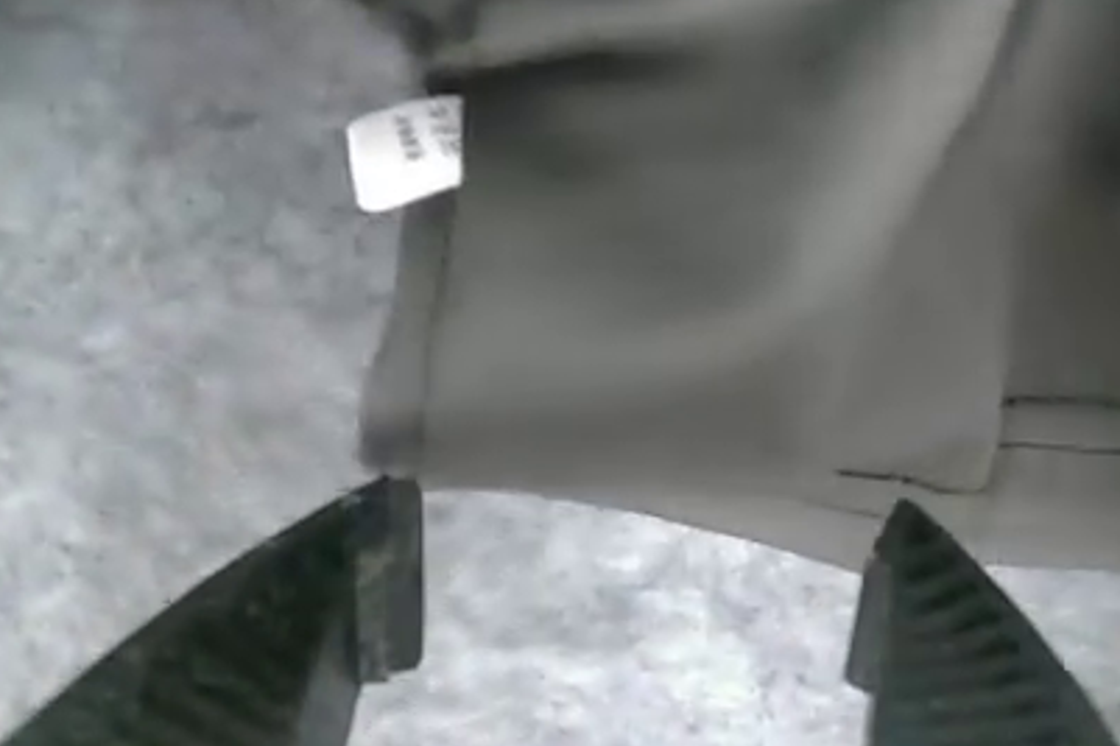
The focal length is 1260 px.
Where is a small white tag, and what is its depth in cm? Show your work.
Position in the image: (406, 152)
Opposite edges: (351, 162), (461, 146)
Span in pixels = sqrt((461 - 351)^2 + (162 - 146)^2) = 111 px
Physical span: about 1.3 cm
Depth = focal length * physical span / span in pixels = 1260 * 1.3 / 111 = 14.8 cm
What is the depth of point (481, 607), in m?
0.17
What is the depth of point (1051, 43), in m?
0.14
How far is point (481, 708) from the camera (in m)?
0.18
